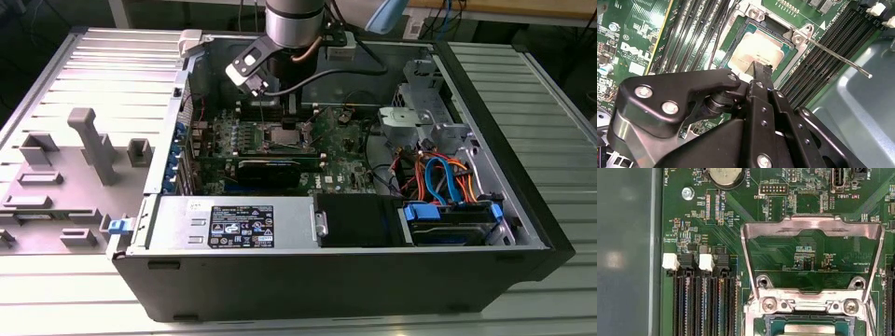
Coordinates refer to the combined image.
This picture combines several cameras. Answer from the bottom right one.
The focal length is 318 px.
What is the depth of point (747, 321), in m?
0.186
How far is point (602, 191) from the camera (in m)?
0.141
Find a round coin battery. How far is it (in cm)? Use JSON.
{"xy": [726, 169], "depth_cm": 18.4}
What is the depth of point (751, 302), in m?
0.185
